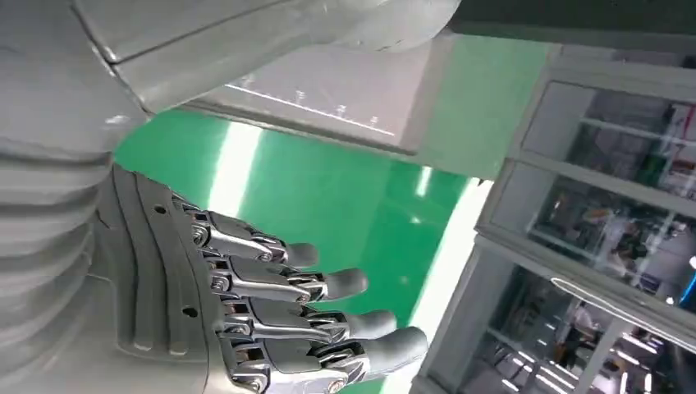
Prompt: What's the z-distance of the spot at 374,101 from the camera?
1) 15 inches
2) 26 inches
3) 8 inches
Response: 1

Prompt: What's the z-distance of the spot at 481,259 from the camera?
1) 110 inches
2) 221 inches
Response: 1

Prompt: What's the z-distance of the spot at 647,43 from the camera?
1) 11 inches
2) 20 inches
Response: 1

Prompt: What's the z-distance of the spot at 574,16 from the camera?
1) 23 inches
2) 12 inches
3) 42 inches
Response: 2

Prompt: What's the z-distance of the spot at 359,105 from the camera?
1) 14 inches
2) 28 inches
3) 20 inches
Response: 1

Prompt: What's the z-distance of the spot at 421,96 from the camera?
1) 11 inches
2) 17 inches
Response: 2

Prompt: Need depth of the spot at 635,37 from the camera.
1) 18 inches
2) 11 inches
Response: 2

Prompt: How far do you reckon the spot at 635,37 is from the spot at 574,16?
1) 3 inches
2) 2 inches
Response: 2

